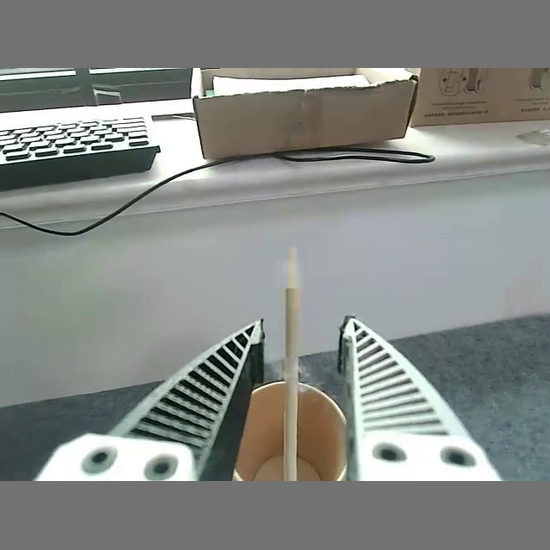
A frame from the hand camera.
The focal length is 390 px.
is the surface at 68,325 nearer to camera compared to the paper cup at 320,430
No.
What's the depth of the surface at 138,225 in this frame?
345mm.
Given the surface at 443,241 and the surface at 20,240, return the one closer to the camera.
The surface at 20,240.
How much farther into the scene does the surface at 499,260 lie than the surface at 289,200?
114mm.
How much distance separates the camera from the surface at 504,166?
371mm.
